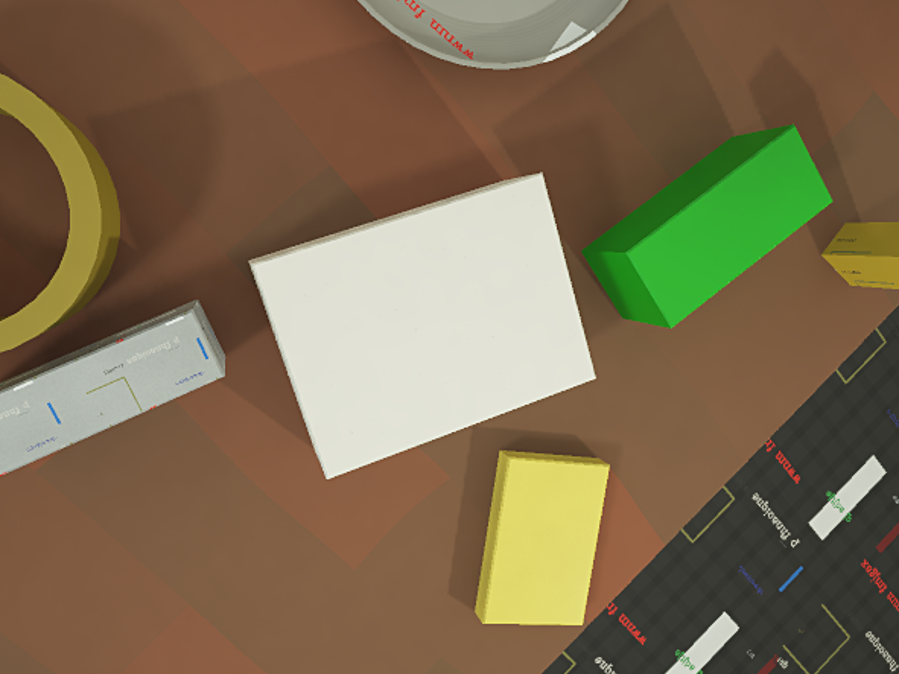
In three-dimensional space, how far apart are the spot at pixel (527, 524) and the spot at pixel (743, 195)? 167 mm.
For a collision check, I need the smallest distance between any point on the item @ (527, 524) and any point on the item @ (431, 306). 30 mm.
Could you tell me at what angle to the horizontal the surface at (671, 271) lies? 0 degrees.
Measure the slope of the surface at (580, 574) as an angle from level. 0 degrees.
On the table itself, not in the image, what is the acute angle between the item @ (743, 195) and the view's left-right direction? 35 degrees.
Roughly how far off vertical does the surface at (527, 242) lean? 90 degrees.
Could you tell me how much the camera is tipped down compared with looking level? 73 degrees.
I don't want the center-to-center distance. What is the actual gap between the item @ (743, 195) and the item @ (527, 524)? 66 mm.
